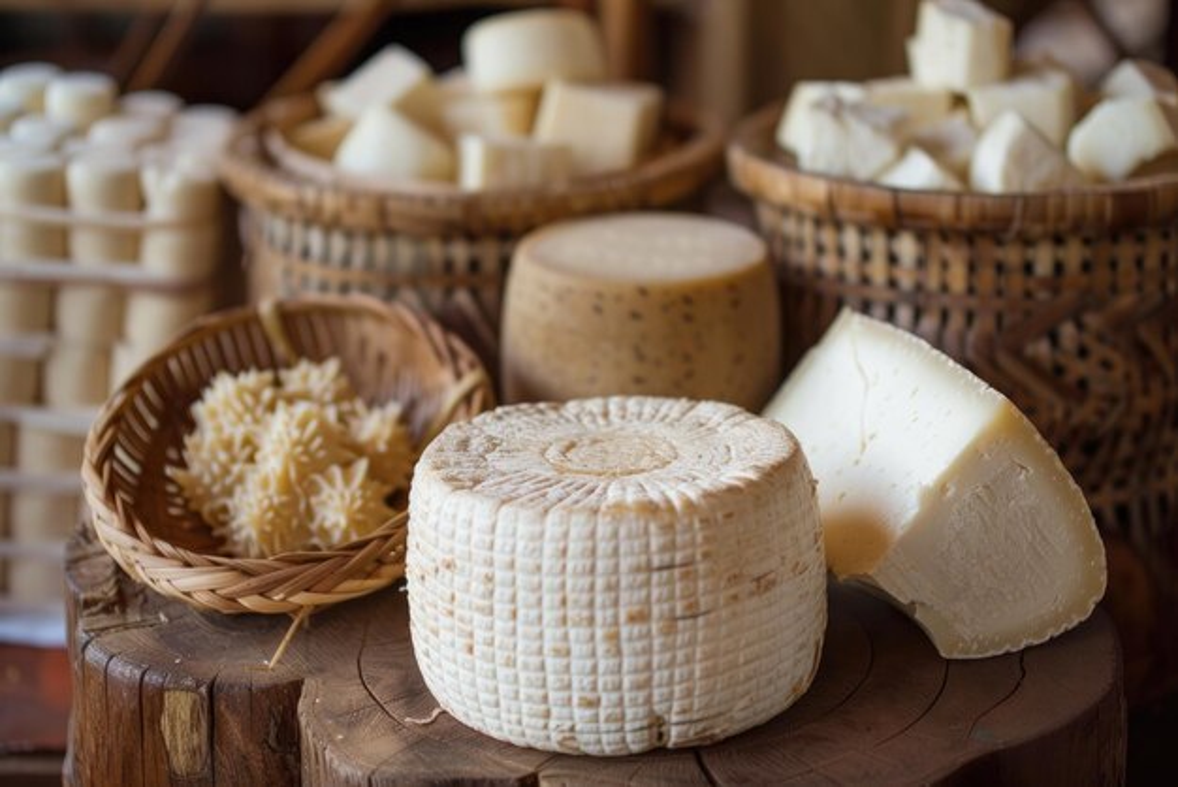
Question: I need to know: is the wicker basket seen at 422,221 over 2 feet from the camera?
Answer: yes

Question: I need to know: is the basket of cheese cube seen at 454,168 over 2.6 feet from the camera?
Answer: yes

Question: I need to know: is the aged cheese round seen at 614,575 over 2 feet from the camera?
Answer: yes

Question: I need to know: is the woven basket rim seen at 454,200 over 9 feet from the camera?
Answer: no

